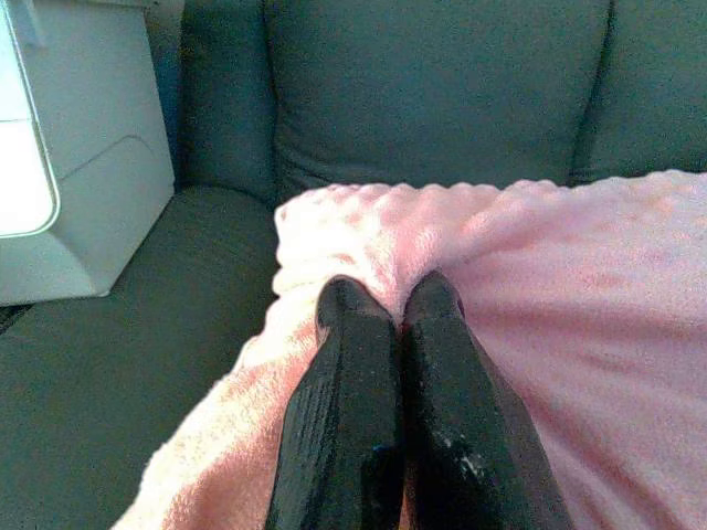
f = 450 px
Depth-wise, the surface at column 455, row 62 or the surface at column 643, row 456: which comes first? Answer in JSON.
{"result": "surface at column 643, row 456"}
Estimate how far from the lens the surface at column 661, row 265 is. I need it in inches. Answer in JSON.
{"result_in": 4.7}
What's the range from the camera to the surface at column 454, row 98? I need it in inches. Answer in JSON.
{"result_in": 25.6}
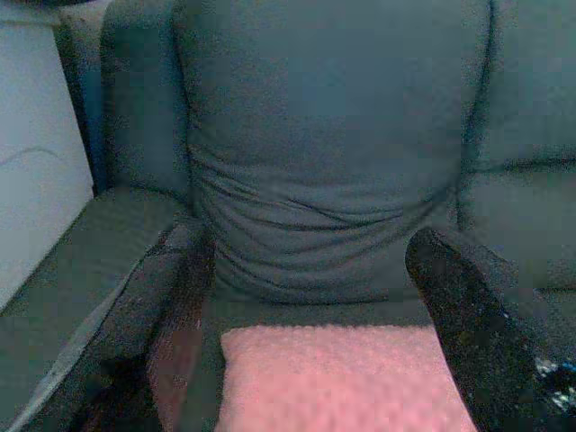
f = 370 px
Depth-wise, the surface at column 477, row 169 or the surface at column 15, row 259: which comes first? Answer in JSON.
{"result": "surface at column 15, row 259"}
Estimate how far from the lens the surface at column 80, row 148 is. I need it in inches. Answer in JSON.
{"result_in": 22.3}
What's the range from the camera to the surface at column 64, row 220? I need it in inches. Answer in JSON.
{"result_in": 19.6}
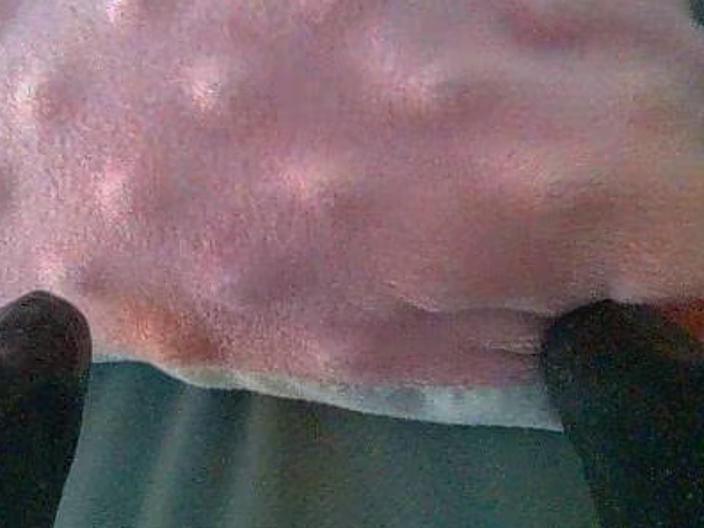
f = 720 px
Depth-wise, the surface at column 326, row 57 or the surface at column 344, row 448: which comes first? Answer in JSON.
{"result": "surface at column 326, row 57"}
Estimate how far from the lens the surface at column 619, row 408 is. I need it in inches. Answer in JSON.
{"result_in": 3.3}
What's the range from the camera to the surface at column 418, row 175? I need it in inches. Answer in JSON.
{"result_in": 3.4}
